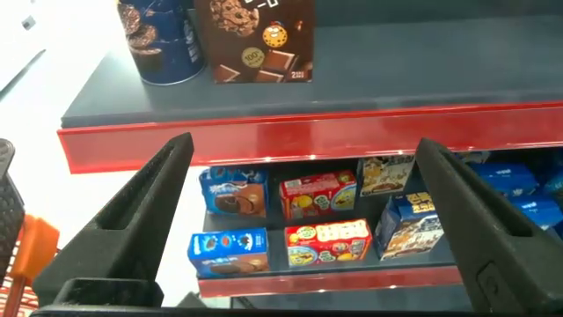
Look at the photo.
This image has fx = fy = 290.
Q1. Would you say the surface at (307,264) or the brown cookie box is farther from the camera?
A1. The surface at (307,264)

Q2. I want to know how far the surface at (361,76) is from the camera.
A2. 26 cm

